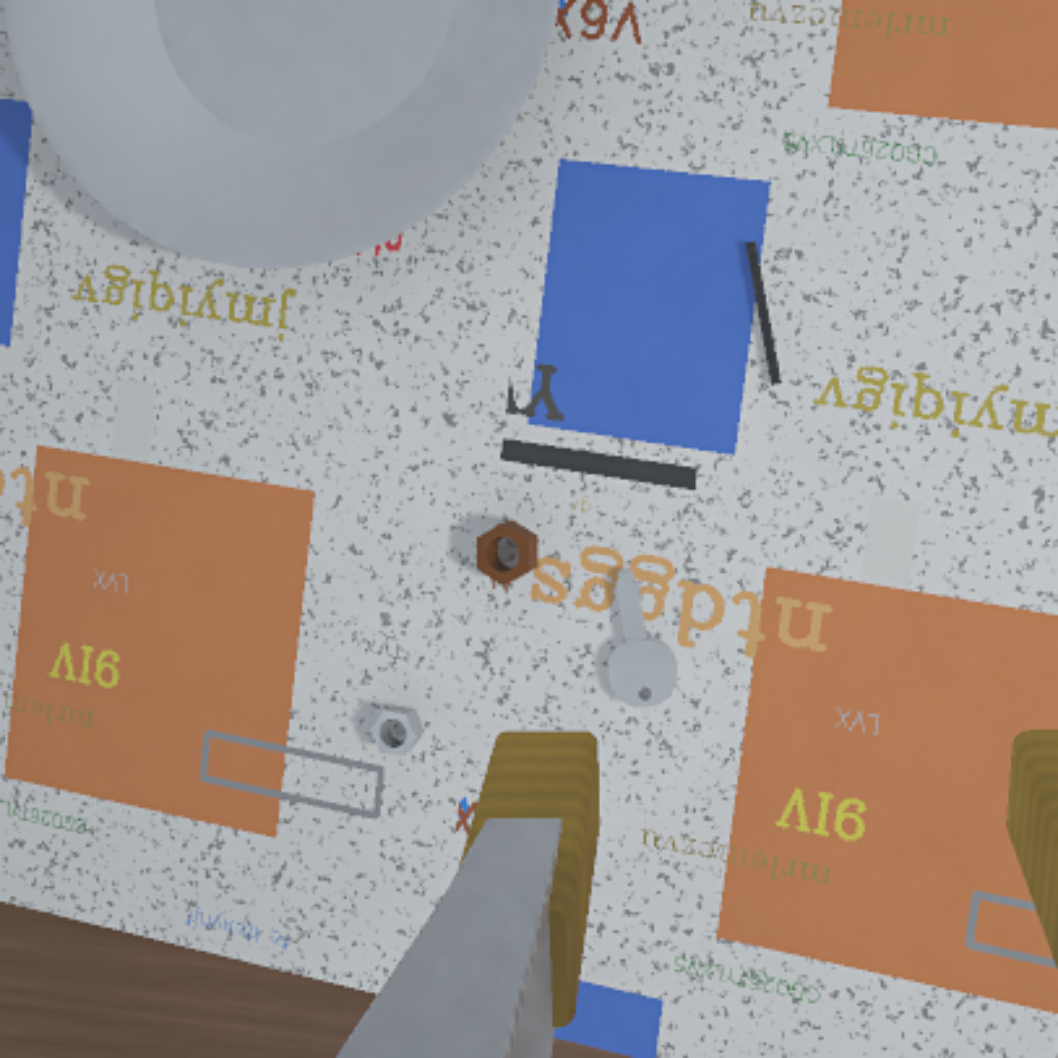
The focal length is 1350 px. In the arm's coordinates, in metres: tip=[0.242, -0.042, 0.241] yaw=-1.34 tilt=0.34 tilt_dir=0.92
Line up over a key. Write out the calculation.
Key: pixel (639, 652)
Spot straight below the gripper: (937, 518)
Offset right in the image ≈ -0.085 m
Offset up in the image ≈ -0.041 m
Image right, in the arm's axes = (cos(yaw), sin(yaw)) = (cos(-1.34), sin(-1.34)) = (0.229, -0.973)
Image up, in the arm's axes = (-sin(yaw), cos(yaw)) = (0.973, 0.229)
Move = offset right · image right + offset up · image up = -0.085 · (0.229, -0.973) + (-0.041) · (0.973, 0.229) = (-0.059, 0.073) m
New position = tip + move = (0.242, -0.042) + (-0.059, 0.073) = (0.183, 0.031) m
Length of the move = √((-0.059)² + 0.073²) = 0.094 m
Already lined up (within 0.02 m)? 0.094 ≥ 0.02, so no
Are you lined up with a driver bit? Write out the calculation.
Driver bit: pixel (762, 314)
Spot straight below the gripper: (937, 518)
Offset right in the image ≈ -0.049 m
Offset up in the image ≈ 0.057 m
Image right, in the arm's axes = (cos(yaw), sin(yaw)) = (cos(-1.34), sin(-1.34)) = (0.229, -0.973)
Image up, in the arm's axes = (-sin(yaw), cos(yaw)) = (0.973, 0.229)
Move = offset right · image right + offset up · image up = -0.049 · (0.229, -0.973) + 0.057 · (0.973, 0.229) = (0.044, 0.061) m
New position = tip + move = (0.242, -0.042) + (0.044, 0.061) = (0.286, 0.019) m
Length of the move = √(0.044² + 0.061²) = 0.075 m
Lined up (within 0.02 m)? 0.075 ≥ 0.02, so no
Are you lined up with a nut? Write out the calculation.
Nut: pixel (491, 553)
Spot straight below the gripper: (937, 518)
Offset right in the image ≈ -0.129 m
Offset up in the image ≈ -0.013 m
Image right, in the arm's axes = (cos(yaw), sin(yaw)) = (cos(-1.34), sin(-1.34)) = (0.229, -0.973)
Image up, in the arm's axes = (-sin(yaw), cos(yaw)) = (0.973, 0.229)
Move = offset right · image right + offset up · image up = -0.129 · (0.229, -0.973) + (-0.013) · (0.973, 0.229) = (-0.042, 0.123) m
New position = tip + move = (0.242, -0.042) + (-0.042, 0.123) = (0.200, 0.081) m
Length of the move = √((-0.042)² + 0.123²) = 0.130 m
Lined up (within 0.02 m)? 0.130 ≥ 0.02, so no
